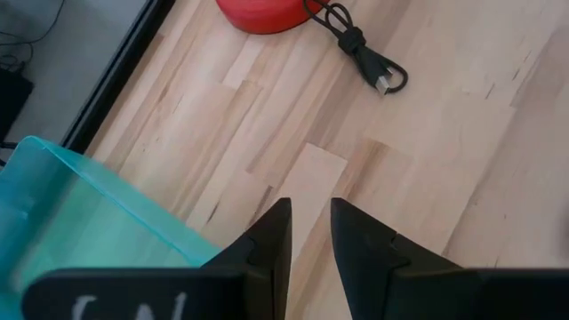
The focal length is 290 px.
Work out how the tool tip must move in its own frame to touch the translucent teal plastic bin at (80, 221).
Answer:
247 millimetres left, 120 millimetres down, 186 millimetres forward.
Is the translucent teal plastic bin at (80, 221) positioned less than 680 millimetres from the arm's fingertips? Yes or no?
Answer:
Yes.
